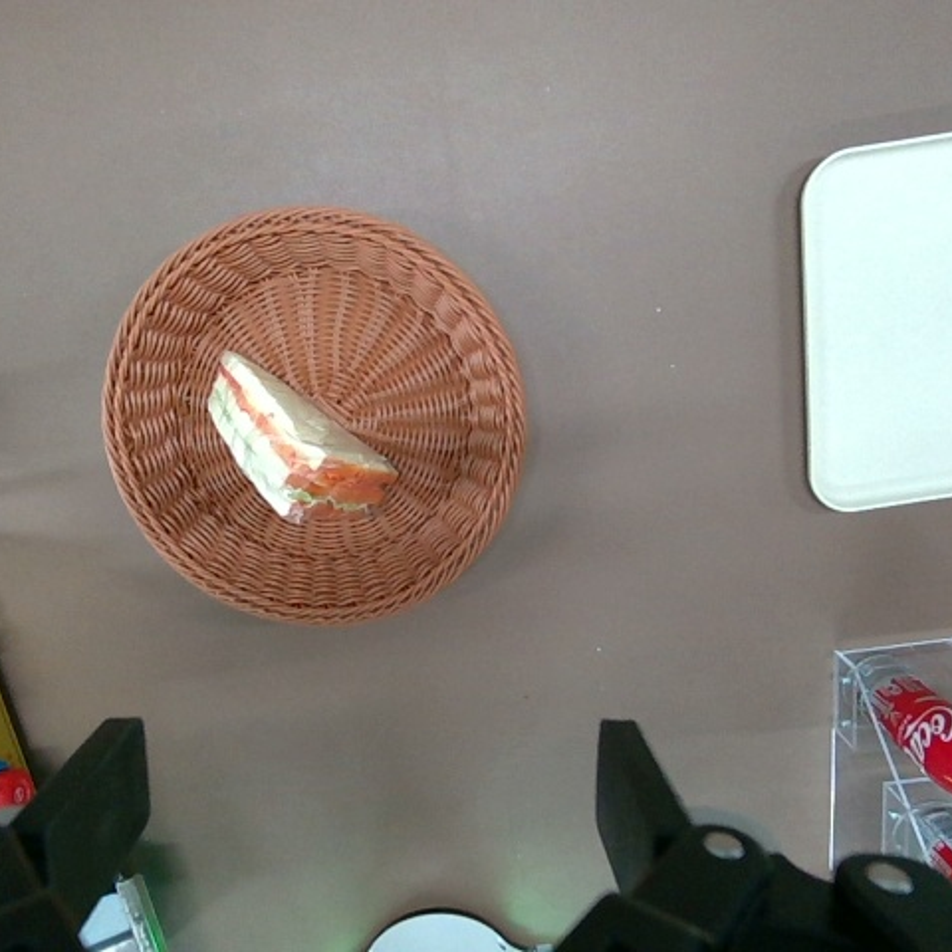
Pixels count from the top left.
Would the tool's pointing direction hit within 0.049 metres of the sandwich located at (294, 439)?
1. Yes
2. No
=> 2. No
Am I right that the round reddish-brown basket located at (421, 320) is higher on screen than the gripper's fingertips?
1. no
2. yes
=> 2. yes
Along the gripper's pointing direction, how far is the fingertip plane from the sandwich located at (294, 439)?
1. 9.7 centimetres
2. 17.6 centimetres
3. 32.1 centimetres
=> 3. 32.1 centimetres
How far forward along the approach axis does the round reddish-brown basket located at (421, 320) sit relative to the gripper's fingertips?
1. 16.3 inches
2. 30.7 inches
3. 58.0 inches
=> 1. 16.3 inches
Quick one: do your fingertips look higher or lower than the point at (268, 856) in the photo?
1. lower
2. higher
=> 2. higher
